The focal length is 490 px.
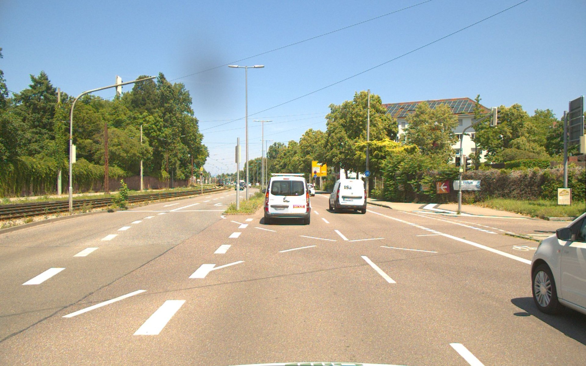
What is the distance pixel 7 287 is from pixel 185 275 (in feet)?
8.48

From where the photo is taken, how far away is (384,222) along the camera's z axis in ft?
66.1

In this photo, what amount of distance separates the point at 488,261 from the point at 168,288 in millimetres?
6341

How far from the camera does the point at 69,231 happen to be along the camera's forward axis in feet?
50.5

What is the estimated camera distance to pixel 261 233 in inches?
598

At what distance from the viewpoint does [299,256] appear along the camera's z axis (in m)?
10.5

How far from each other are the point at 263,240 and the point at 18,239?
6.70 meters

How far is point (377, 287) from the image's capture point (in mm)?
7133

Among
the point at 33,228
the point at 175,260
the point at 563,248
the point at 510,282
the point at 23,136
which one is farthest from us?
the point at 23,136

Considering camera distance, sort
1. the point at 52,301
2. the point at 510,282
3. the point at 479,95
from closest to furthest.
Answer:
the point at 52,301 < the point at 510,282 < the point at 479,95

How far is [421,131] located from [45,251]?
73.5 metres

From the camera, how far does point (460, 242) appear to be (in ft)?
43.3

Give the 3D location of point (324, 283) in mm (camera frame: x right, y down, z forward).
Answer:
(410, 1497, 7471)

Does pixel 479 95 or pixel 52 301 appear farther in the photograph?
pixel 479 95

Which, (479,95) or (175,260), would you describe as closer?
(175,260)

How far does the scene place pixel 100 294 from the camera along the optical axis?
669cm

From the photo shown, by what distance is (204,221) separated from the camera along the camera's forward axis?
19.4 metres

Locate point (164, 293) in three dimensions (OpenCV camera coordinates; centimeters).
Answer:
(-182, 148, 674)

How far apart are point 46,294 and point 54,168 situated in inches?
1840

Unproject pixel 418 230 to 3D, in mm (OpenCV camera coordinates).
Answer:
(4079, 1628, 16612)

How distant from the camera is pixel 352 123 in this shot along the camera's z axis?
78.7 meters

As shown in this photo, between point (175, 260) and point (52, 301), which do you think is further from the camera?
point (175, 260)

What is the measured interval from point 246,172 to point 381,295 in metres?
25.6
